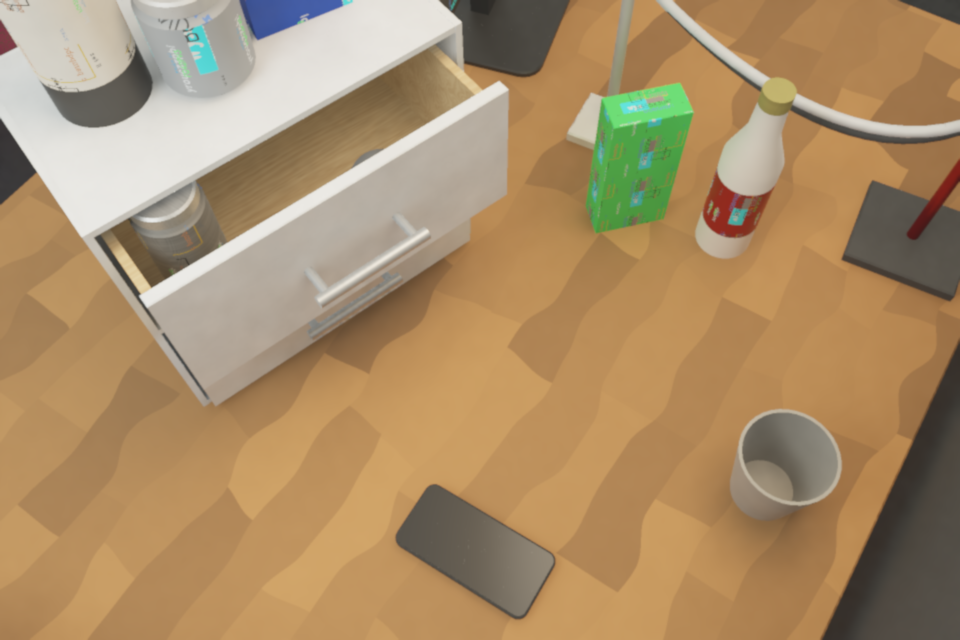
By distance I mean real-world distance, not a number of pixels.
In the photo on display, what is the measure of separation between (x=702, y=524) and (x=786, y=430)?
0.12m

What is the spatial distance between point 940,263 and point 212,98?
0.76m

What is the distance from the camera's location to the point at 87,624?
0.81m

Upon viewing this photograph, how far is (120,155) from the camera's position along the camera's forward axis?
68.1 centimetres

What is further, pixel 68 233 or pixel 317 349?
pixel 68 233

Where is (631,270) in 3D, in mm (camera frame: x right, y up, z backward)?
(166, 54, -985)

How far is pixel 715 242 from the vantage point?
97.1 cm

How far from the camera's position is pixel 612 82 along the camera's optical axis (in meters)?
1.00

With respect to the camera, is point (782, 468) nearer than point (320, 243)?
No

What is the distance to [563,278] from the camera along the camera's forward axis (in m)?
0.98

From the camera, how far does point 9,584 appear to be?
0.83 meters

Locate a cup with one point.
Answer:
(783,464)

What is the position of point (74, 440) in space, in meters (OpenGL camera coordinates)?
(-0.405, -0.120, -0.900)

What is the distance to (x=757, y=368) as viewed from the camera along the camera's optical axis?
926 millimetres

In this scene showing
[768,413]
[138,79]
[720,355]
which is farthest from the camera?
[720,355]

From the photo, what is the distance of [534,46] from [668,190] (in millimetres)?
297

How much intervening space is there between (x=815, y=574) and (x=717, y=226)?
35.9cm

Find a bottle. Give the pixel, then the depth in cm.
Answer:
(746, 175), 86.8 cm

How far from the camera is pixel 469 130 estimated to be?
2.379ft
